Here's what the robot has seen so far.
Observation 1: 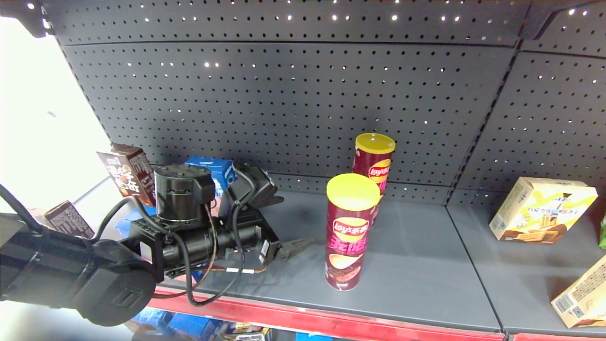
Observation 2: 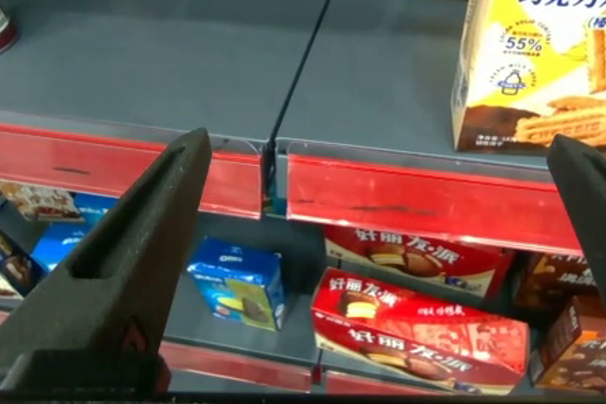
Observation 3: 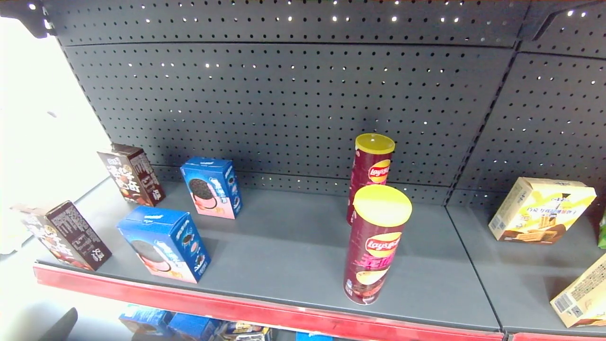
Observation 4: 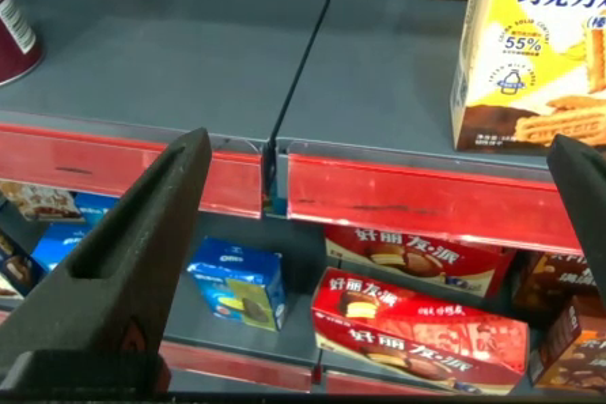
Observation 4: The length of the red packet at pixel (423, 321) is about 243 millimetres.
